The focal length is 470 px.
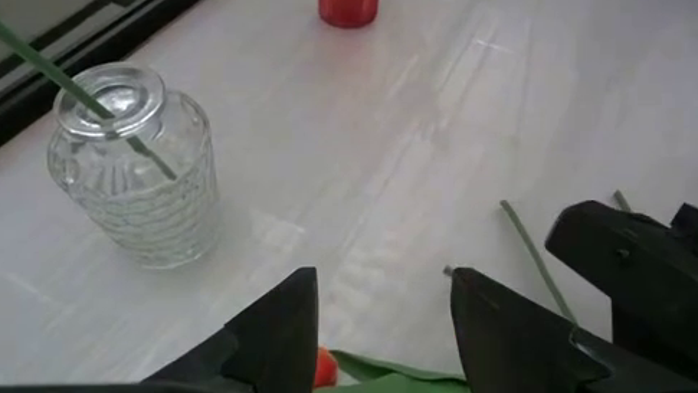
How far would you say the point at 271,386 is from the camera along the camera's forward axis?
6.3 centimetres

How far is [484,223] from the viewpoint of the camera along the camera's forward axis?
290mm

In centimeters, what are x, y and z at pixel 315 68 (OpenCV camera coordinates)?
(-2.7, -10.2, 37.4)

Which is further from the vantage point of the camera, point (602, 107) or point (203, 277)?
point (602, 107)

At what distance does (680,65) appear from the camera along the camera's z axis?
39.8 cm

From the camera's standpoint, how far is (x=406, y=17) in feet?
1.39

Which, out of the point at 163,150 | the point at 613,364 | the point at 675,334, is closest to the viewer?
the point at 613,364

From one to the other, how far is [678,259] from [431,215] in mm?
169

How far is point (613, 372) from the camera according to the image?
60 millimetres

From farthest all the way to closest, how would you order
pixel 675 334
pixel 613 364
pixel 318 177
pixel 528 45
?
pixel 528 45
pixel 318 177
pixel 675 334
pixel 613 364

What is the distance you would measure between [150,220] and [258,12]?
0.26m

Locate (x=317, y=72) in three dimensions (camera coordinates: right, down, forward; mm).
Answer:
(-25, -98, 371)

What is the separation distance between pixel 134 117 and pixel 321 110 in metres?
0.17

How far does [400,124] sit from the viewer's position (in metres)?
0.34

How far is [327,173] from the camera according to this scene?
30.9 cm

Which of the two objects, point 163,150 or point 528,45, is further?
point 528,45

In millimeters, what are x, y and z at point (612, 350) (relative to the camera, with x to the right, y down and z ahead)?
(38, 22, 66)

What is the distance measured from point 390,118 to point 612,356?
29.0 centimetres

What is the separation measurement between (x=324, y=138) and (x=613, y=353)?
0.28 metres

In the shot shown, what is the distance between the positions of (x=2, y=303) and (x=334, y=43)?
11.62 inches

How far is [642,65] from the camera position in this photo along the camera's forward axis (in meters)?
0.40

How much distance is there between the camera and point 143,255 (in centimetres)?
24.9
